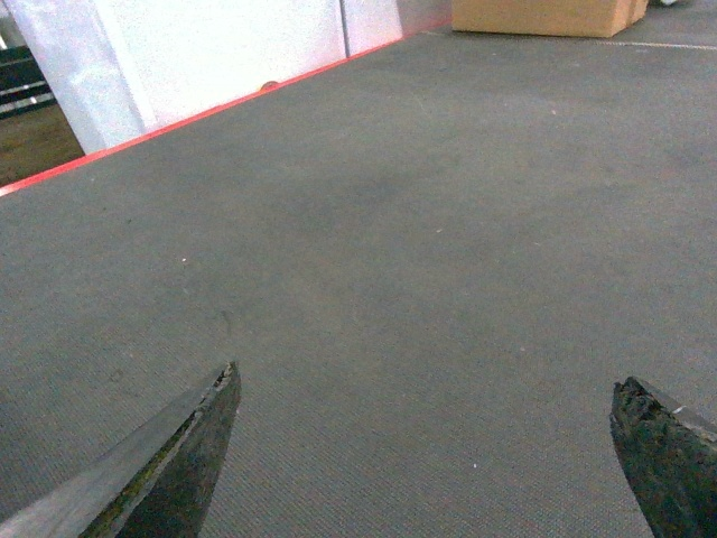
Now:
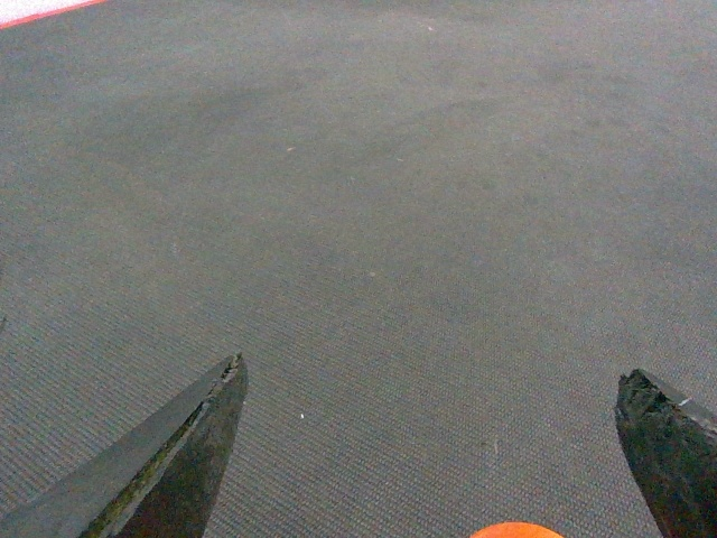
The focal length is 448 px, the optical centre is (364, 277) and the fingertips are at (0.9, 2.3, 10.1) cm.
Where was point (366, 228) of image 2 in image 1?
[513, 306]
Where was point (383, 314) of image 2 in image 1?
[535, 385]
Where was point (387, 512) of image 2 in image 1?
out of view
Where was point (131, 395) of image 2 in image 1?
[339, 435]
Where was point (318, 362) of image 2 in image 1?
[484, 422]
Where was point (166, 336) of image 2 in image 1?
[358, 388]
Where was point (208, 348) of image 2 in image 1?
[392, 401]
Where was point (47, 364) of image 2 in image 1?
[273, 401]
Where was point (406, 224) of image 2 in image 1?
[548, 305]
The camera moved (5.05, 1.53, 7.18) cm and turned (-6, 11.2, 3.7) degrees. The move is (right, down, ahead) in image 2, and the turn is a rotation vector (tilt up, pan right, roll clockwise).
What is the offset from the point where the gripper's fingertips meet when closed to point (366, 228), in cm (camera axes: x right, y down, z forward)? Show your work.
In image 1: (513, 306)
Lens distortion: small
With the camera's turn undone = (513, 306) rotated by (6, -11.2, -3.7) degrees = (421, 252)
Parallax in x = 421 - 366 = 55 px
Pixels from centre = 421 - 364 = 57 px
Depth = (focal length × move right - pixels from centre × move ahead) / parallax = (448 × 5.05 - 57 × 7.18) / 55 = (2262.4 - 409.26) / 55 = 1853.14 / 55 = 33.7 cm
Right of the camera = (x - centre x) × depth / focal length = (366 - 364) × 33.7 / 448 = 0.2 cm
Down from the camera = (y - centre y) × depth / focal length = (228 - 277) × 33.7 / 448 = -3.7 cm
From the fingertips = (right, down, depth) - fingertips = (0.2, -3.7, 33.7) - (0.9, 2.3, 10.1) = (-0.7, -6.0, 23.6) cm
Is that point where the fingertips would close? no
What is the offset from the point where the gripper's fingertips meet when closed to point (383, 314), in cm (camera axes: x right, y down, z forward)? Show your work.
In image 1: (535, 385)
Lens distortion: small
With the camera's turn undone = (535, 385) rotated by (6, -11.2, -3.7) degrees = (443, 324)
Parallax in x = 443 - 383 = 60 px
Pixels from centre = 443 - 364 = 79 px
Depth = (focal length × move right - pixels from centre × move ahead) / parallax = (448 × 5.05 - 79 × 7.18) / 60 = (2262.4 - 567.22) / 60 = 1695.18 / 60 = 28.3 cm
Right of the camera = (x - centre x) × depth / focal length = (383 - 364) × 28.3 / 448 = 1.2 cm
Down from the camera = (y - centre y) × depth / focal length = (314 - 277) × 28.3 / 448 = 2.3 cm
From the fingertips = (right, down, depth) - fingertips = (1.2, 2.3, 28.3) - (0.9, 2.3, 10.1) = (0.3, 0.0, 18.2) cm
Is that point where the fingertips would close? no
